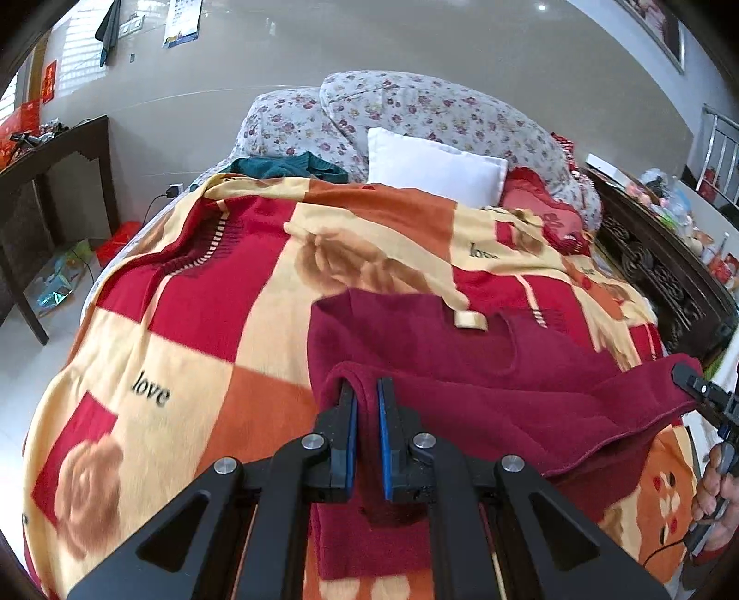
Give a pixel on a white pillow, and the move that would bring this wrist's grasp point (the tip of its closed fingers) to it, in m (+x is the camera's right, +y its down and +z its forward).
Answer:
(434, 166), offset (0.175, -0.409, 0.527)

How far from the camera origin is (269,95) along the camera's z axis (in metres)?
0.648

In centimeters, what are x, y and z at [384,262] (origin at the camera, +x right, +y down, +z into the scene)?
(2.1, -5.8, 34.4)

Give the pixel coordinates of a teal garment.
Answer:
(287,166)

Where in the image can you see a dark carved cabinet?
(665, 268)

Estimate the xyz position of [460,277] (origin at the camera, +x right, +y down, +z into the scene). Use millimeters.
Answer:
(142, -50, 415)

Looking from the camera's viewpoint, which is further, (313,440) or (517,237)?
(517,237)

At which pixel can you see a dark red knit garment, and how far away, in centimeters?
(485, 369), 26.1 centimeters

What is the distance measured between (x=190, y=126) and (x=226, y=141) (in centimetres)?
20.8

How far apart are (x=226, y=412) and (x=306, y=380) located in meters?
0.077

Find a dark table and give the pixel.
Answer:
(51,162)

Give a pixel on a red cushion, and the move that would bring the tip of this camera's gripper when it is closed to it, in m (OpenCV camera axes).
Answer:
[541,208], offset (0.547, -0.357, 0.603)

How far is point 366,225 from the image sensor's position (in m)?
0.391

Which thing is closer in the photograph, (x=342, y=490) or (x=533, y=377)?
(x=342, y=490)

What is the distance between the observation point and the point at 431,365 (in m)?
0.249

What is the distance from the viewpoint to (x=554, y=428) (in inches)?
7.77

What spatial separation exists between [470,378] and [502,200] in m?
0.705

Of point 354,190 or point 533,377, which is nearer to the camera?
point 533,377

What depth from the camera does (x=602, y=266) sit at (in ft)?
2.514

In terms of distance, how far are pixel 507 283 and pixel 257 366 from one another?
380 millimetres

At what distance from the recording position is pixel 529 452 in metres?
0.173

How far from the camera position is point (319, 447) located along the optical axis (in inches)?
2.90

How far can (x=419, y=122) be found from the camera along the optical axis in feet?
2.223
